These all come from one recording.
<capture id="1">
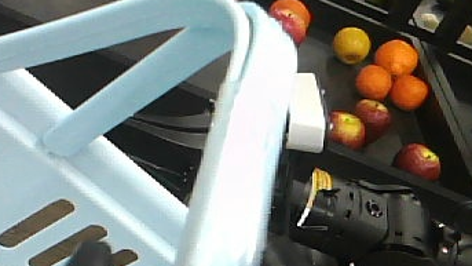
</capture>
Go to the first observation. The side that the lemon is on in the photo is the right.
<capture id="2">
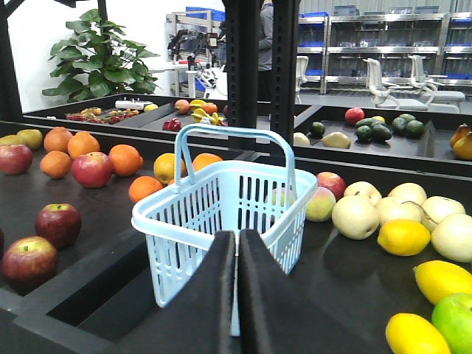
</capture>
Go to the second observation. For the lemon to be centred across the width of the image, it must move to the left.
